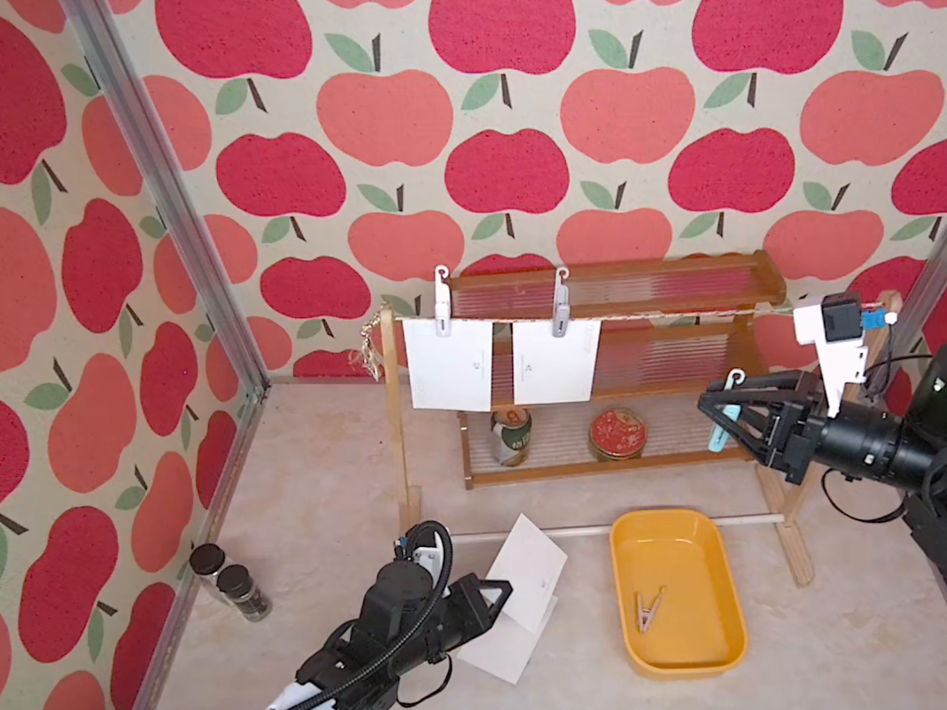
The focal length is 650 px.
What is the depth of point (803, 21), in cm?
83.0
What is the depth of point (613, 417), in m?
1.115
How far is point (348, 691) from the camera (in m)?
0.588
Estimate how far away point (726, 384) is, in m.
0.575
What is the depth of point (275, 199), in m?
0.993
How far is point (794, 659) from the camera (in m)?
0.906
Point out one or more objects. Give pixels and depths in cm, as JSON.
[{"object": "pink clothespin", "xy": [643, 618], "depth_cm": 91.5}, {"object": "yellow plastic tray", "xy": [679, 604], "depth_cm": 93.3}, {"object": "red lid tin", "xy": [616, 433], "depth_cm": 110.2}]
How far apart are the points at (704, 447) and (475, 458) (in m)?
0.402
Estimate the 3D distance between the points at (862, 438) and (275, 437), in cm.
96.9
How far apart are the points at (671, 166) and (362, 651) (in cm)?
79.5
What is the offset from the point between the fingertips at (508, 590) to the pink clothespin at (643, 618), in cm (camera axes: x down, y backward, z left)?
6.0, -9.1, -18.8
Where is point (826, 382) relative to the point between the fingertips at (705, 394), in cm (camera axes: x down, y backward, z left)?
-0.4, 7.6, -7.4
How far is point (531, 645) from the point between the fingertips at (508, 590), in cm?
12.6
